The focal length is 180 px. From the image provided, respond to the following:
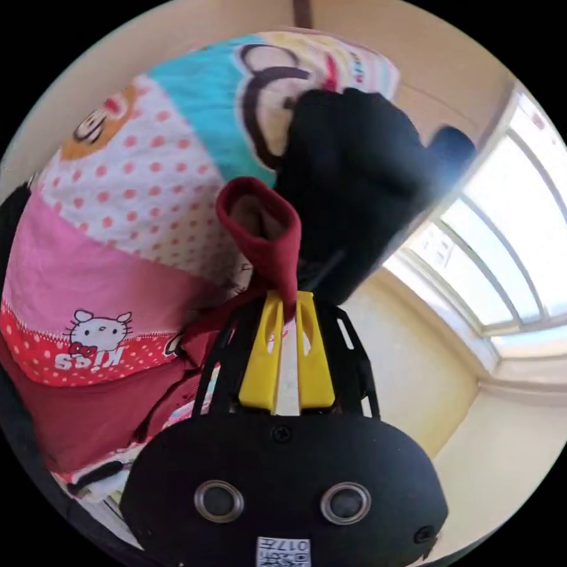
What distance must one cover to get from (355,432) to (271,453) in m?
0.027

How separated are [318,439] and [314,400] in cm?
1.8

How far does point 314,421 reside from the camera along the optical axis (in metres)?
0.046

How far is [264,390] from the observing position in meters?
0.062

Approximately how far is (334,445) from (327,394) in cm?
2.3

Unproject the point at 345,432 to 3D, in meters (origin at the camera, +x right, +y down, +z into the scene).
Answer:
(0.020, 0.047, 0.041)

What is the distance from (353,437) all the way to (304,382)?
0.030 m

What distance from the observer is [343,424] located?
4.4 centimetres

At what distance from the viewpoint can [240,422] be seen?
4.6 centimetres

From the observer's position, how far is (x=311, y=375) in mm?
68

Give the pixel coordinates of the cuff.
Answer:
[259, 218]

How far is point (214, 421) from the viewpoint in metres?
0.045

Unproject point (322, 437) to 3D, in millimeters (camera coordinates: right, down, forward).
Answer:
(12, 47, 41)

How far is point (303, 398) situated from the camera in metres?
0.060

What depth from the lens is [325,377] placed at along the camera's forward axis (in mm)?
66
